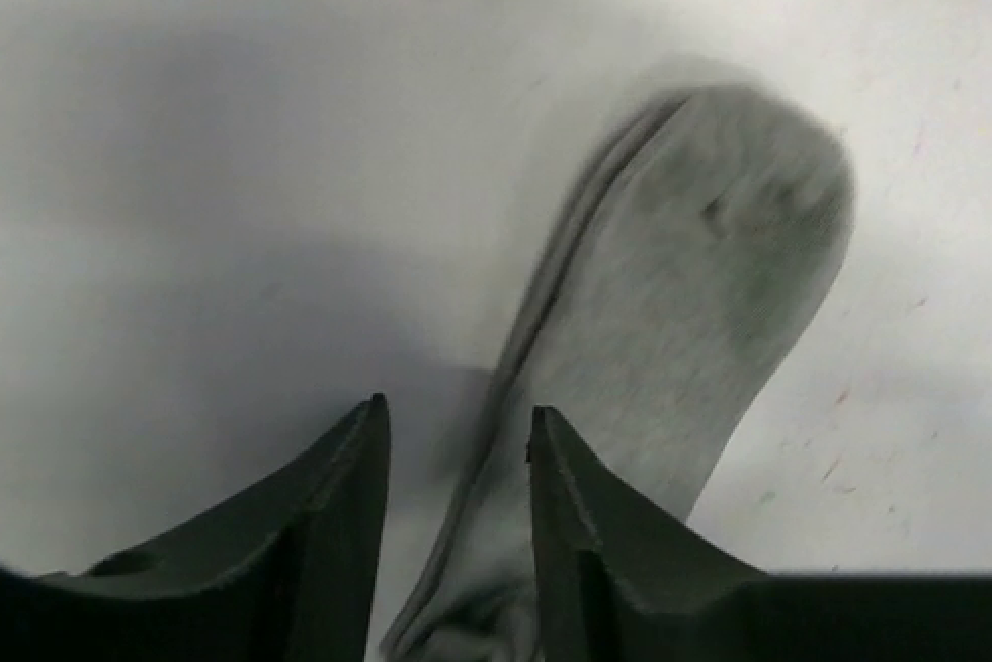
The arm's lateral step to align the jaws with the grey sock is 52 millimetres right.
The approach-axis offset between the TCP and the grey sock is 47 millimetres.
